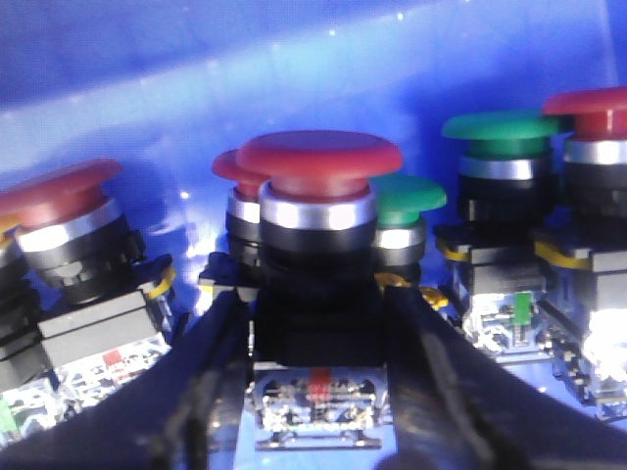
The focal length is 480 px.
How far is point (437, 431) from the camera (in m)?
0.074
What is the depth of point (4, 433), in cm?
15.1
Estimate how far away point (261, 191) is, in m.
0.104
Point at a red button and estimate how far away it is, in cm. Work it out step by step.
Pixel: (600, 110)
Endpoints: (584, 91), (586, 140)
Size in pixels = √((586 − 584)² + (140 − 91)²) = 49 px
True size ≈ 1.2 cm
Distance from the camera = focal length × true size ÷ size in pixels = 480 × 1.2 ÷ 49 = 11.8 cm
